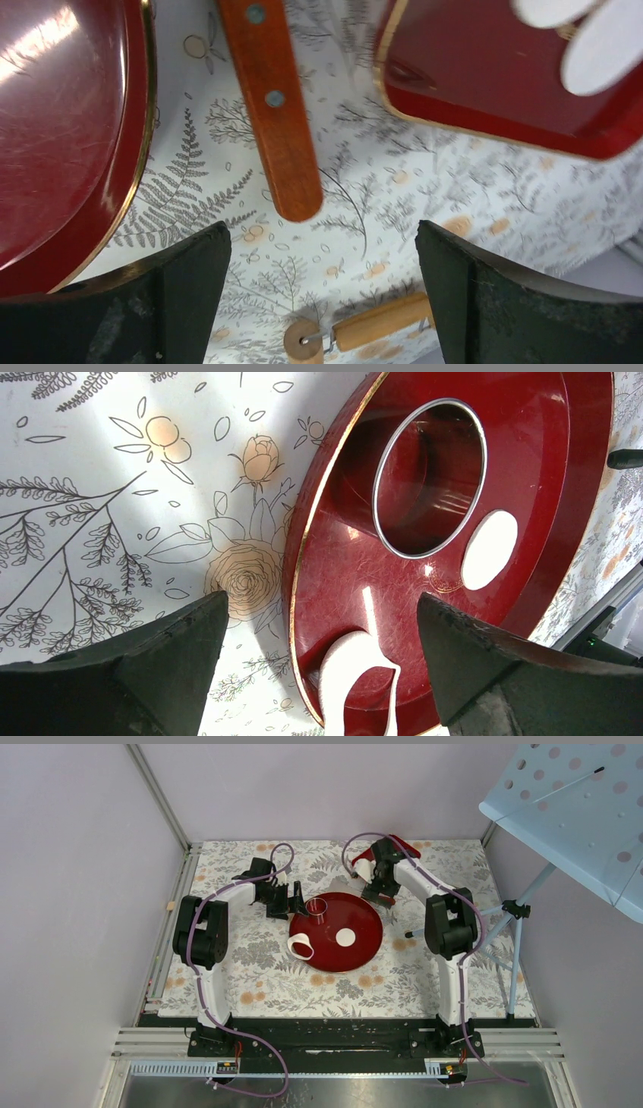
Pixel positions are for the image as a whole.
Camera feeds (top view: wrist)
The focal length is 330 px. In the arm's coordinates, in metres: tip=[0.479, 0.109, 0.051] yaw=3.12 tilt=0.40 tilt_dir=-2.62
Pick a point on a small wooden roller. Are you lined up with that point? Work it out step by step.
Small wooden roller: pixel (378, 322)
Spot straight below the gripper: (309, 198)
Offset right in the image: about 0.057 m
Offset up in the image: about -0.158 m
Image right, in the arm's axes = (cos(yaw), sin(yaw)) = (cos(3.12), sin(3.12)) = (-1.000, 0.022)
Image up, in the arm's axes = (-sin(yaw), cos(yaw)) = (-0.022, -1.000)
Move = offset right * image right + offset up * image up = 0.057 * (-1.000, 0.022) + (-0.158) * (-0.022, -1.000) = (-0.054, 0.159) m
New position = tip + move = (0.479, 0.109) + (-0.054, 0.159) = (0.425, 0.268) m
Length of the move = sqrt((-0.054)^2 + 0.159^2) = 0.168 m
Lined up (within 0.02 m)? 0.168 >= 0.02, so no
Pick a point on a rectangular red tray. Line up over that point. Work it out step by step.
Rectangular red tray: pixel (493, 91)
Spot straight below the gripper: (309, 198)
Offset right in the image: about 0.114 m
Offset up in the image: about 0.033 m
Image right, in the arm's axes = (cos(yaw), sin(yaw)) = (cos(3.12), sin(3.12)) = (-1.000, 0.022)
Image up, in the arm's axes = (-sin(yaw), cos(yaw)) = (-0.022, -1.000)
Move = offset right * image right + offset up * image up = 0.114 * (-1.000, 0.022) + 0.033 * (-0.022, -1.000) = (-0.115, -0.030) m
New position = tip + move = (0.479, 0.109) + (-0.115, -0.030) = (0.364, 0.079) m
Length of the move = sqrt((-0.115)^2 + (-0.030)^2) = 0.119 m
Lined up before moving (within 0.02 m)? 0.119 >= 0.02, so no
